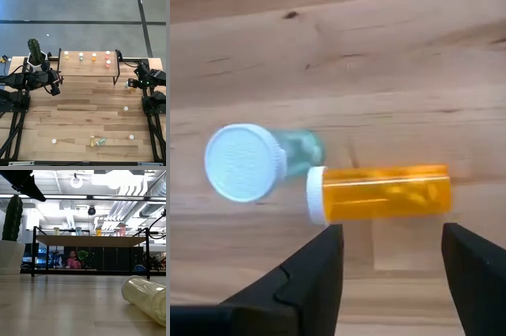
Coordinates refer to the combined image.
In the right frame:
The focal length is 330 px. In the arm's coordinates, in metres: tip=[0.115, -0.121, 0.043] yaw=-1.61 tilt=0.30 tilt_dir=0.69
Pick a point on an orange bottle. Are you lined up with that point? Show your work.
Orange bottle: pixel (381, 192)
Spot straight below the gripper: (408, 210)
Offset right in the picture ≈ -0.011 m
Offset up in the picture ≈ 0.008 m
Picture right, in the arm's axes = (cos(yaw), sin(yaw)) = (cos(-1.61), sin(-1.61)) = (-0.039, -0.999)
Picture up, in the arm's axes = (-sin(yaw), cos(yaw)) = (0.999, -0.039)
Move = offset right * picture right + offset up * picture up = -0.011 * (-0.039, -0.999) + 0.008 * (0.999, -0.039) = (0.008, 0.011) m
Target = tip + move = (0.115, -0.121) + (0.008, 0.011) = (0.123, -0.110) m
Length of the move = sqrt(0.008^2 + 0.011^2) = 0.014 m
Lined up (within 0.02 m)? 0.014 < 0.02, so yes
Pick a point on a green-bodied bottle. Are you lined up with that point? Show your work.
Green-bodied bottle: pixel (249, 159)
Spot straight below the gripper: (408, 210)
Offset right in the picture ≈ -0.048 m
Offset up in the picture ≈ 0.025 m
Picture right, in the arm's axes = (cos(yaw), sin(yaw)) = (cos(-1.61), sin(-1.61)) = (-0.039, -0.999)
Picture up, in the arm's axes = (-sin(yaw), cos(yaw)) = (0.999, -0.039)
Move = offset right * picture right + offset up * picture up = -0.048 * (-0.039, -0.999) + 0.025 * (0.999, -0.039) = (0.027, 0.047) m
Target = tip + move = (0.115, -0.121) + (0.027, 0.047) = (0.142, -0.074) m
Length of the move = sqrt(0.027^2 + 0.047^2) = 0.054 m
Lined up (within 0.02 m)? 0.054 >= 0.02, so no
